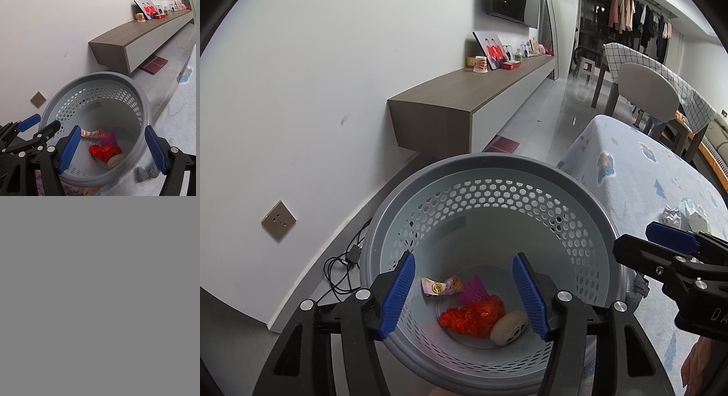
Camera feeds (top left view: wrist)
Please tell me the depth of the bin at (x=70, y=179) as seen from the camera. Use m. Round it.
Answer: Approximately 0.14 metres.
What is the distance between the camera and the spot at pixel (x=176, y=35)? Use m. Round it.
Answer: Approximately 1.12 metres.
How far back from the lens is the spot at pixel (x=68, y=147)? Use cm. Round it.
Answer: Approximately 8 centimetres.
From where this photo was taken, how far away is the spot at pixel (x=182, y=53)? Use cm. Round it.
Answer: Approximately 85 centimetres.
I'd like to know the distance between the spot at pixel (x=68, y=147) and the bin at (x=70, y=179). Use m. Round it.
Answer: Approximately 0.11 metres.
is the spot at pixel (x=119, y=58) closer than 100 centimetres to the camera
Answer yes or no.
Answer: Yes.
